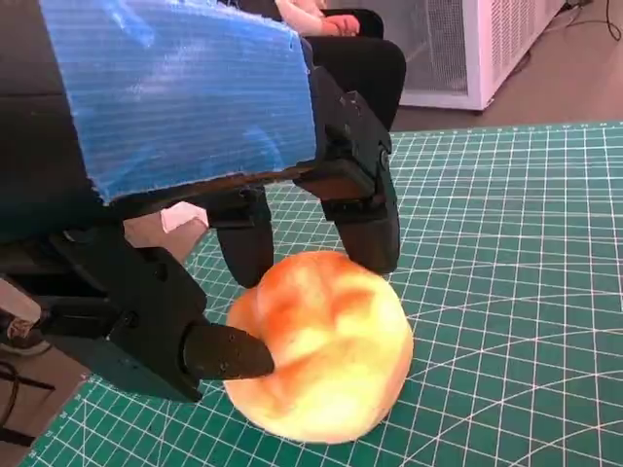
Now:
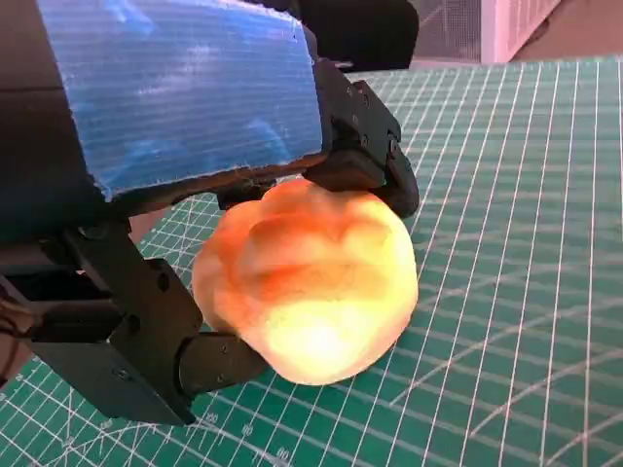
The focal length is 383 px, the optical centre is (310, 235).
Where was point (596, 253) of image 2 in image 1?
[569, 327]
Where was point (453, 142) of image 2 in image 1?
[436, 209]
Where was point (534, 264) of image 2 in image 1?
[514, 337]
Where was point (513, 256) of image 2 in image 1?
[494, 328]
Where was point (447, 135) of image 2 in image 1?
[431, 202]
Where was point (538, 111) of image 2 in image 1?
[513, 179]
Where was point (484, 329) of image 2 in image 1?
[469, 404]
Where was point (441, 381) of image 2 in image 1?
[431, 458]
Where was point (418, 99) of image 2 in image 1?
[404, 163]
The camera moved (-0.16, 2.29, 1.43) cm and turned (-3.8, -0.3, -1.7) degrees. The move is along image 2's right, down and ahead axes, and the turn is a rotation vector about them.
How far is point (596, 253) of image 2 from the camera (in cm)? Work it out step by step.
Same point in image 1: (569, 327)
Lens distortion: small
Without the rotation = (569, 327) rotated by (3.8, 0.3, 1.7) degrees = (566, 308)
Parallax in y = 308 - 253 = 55 px
Pixels from centre = 308 - 235 = 73 px
Depth = (focal length * move down - pixels from centre * move ahead) / parallax = (383 * 2.29 - 73 * 1.43) / 55 = (877.07 - 104.39) / 55 = 772.68 / 55 = 14.0 cm
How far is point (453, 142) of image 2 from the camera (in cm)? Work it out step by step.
Same point in image 1: (436, 209)
Lens distortion: small
Without the rotation = (436, 209) rotated by (3.8, 0.3, 1.7) degrees = (440, 187)
Parallax in y = 187 - 142 = 45 px
Pixels from centre = 187 - 235 = -48 px
Depth = (focal length * move down - pixels from centre * move ahead) / parallax = (383 * 2.29 - (-48) * 1.43) / 45 = (877.07 - (-68.64)) / 45 = 945.71 / 45 = 21.0 cm
